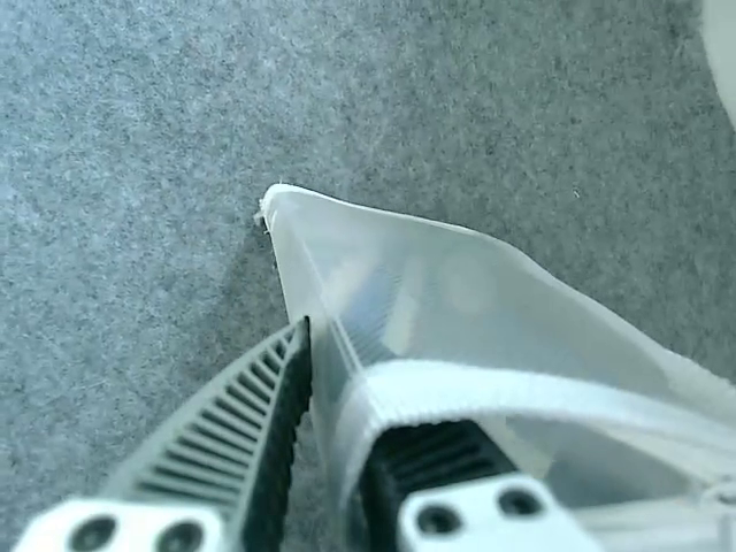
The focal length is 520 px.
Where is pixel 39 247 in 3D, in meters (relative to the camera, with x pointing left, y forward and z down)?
(0.153, 0.243, -0.015)

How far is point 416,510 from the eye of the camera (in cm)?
7.1

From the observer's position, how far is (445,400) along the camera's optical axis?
0.092 metres

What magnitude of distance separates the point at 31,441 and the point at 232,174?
0.160 meters

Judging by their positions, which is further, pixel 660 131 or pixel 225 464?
pixel 660 131

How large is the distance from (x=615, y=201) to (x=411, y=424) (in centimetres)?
29.2

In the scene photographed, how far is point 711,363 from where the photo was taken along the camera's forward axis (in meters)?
0.356

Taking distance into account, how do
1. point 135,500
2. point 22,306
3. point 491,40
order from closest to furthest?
point 135,500, point 22,306, point 491,40

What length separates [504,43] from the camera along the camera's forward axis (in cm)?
30.4

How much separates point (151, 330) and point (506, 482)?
222mm

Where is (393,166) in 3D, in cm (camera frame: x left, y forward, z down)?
(-1.5, 28.7, -6.3)

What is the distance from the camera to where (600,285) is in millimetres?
329

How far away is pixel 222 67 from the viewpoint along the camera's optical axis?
0.854 ft

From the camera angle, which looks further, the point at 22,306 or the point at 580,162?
the point at 580,162

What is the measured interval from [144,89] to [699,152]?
343 millimetres

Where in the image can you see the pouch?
(483, 311)

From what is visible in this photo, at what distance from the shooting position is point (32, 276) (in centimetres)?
24.3

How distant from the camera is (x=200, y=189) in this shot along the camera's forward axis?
26.1 cm
